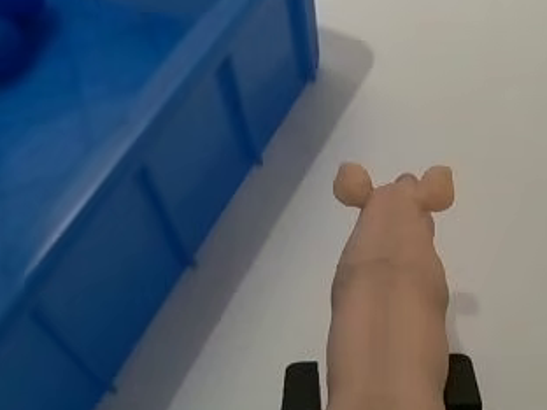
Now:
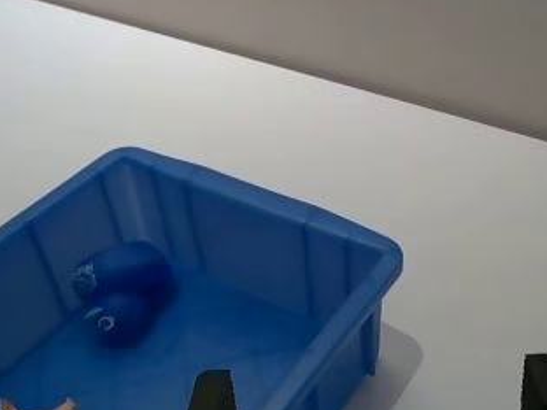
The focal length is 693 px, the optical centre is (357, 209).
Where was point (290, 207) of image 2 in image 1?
out of view
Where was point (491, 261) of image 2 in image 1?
out of view
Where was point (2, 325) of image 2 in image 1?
out of view
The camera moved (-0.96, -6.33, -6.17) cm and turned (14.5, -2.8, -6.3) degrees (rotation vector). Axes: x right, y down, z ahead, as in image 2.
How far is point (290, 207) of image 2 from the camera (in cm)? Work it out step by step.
In image 1: out of view, so can't triangulate
Depth by eye ≈ 33.9 cm
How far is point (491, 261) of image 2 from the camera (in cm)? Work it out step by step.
In image 1: out of view, so can't triangulate
Depth by eye ≈ 41.4 cm
